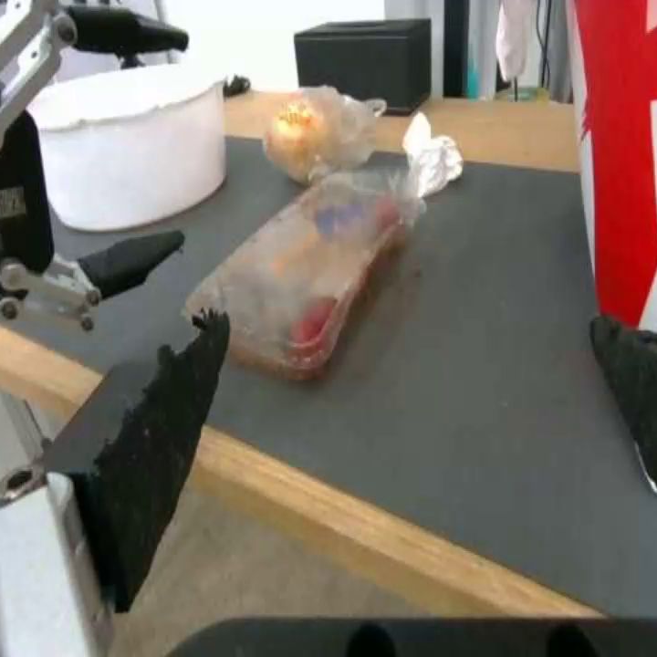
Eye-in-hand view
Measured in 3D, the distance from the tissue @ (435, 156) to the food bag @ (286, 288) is 22.4 cm.
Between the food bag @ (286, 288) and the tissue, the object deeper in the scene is the tissue.
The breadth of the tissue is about 5.3 cm.
